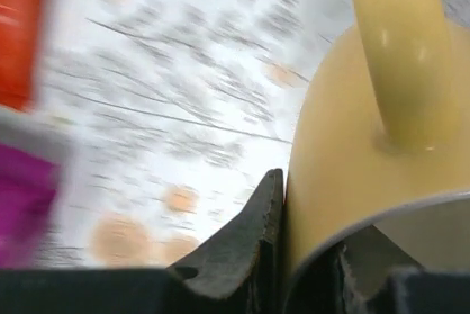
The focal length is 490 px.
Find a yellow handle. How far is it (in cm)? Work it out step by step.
Location: (397, 3)
Edge pixels: (363, 47), (448, 25)
Size in pixels = √((448 - 363)² + (47 - 25)²) = 88 px
Real size ≈ 1.5 cm
Distance = focal length × real size / size in pixels = 490 × 1.5 / 88 = 8.4 cm
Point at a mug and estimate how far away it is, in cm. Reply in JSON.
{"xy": [441, 159], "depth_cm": 9.2}
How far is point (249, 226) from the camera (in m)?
0.10
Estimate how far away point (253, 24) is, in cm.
27.4
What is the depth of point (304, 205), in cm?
10.9
